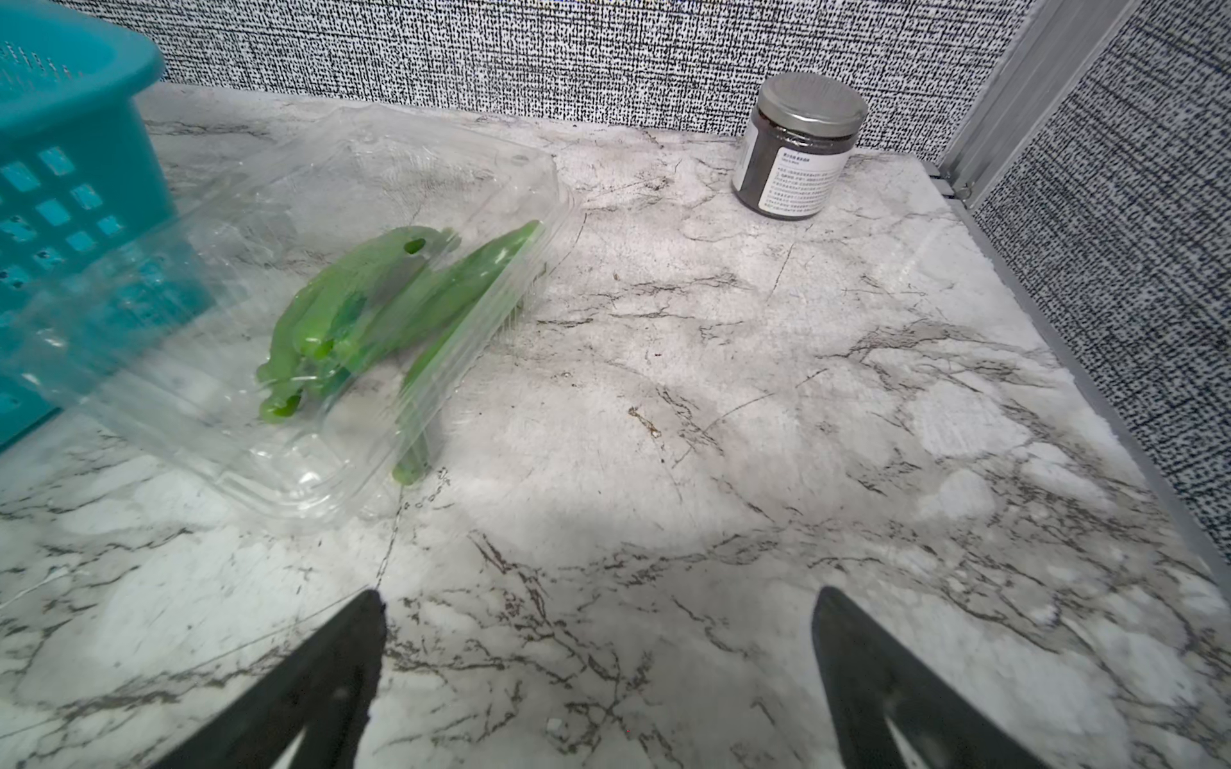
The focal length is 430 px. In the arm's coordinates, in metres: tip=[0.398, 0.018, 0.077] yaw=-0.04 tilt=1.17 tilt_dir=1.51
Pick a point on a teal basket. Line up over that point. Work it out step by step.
Teal basket: at (87, 158)
Spot straight below the gripper: (590, 668)
Error right in the picture ≈ -0.191 m
Error up in the picture ≈ 0.133 m
Picture right, in the arm's axes = (cos(yaw), sin(yaw)) = (cos(-0.04), sin(-0.04)) = (0.999, -0.040)
Picture up, in the arm's axes = (-sin(yaw), cos(yaw)) = (0.040, 0.999)
Move = error right × picture right + error up × picture up = -0.191 × (0.999, -0.040) + 0.133 × (0.040, 0.999) = (-0.185, 0.141) m
New position = tip + move = (0.398, 0.018) + (-0.185, 0.141) = (0.213, 0.159) m
Length of the move = √((-0.185)² + 0.141²) = 0.233 m
Lined up before the move (within 0.02 m)? 0.233 ≥ 0.02, so no
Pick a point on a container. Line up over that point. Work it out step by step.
Container: at (810, 113)
Spot straight below the gripper: (590, 668)
Error right in the picture ≈ 0.121 m
Error up in the picture ≈ 0.250 m
Picture right, in the arm's axes = (cos(yaw), sin(yaw)) = (cos(-0.04), sin(-0.04)) = (0.999, -0.040)
Picture up, in the arm's axes = (-sin(yaw), cos(yaw)) = (0.040, 0.999)
Move = error right × picture right + error up × picture up = 0.121 × (0.999, -0.040) + 0.250 × (0.040, 0.999) = (0.131, 0.245) m
New position = tip + move = (0.398, 0.018) + (0.131, 0.245) = (0.529, 0.263) m
Length of the move = √(0.131² + 0.245²) = 0.278 m
Lined up before the move (within 0.02 m)? 0.278 ≥ 0.02, so no
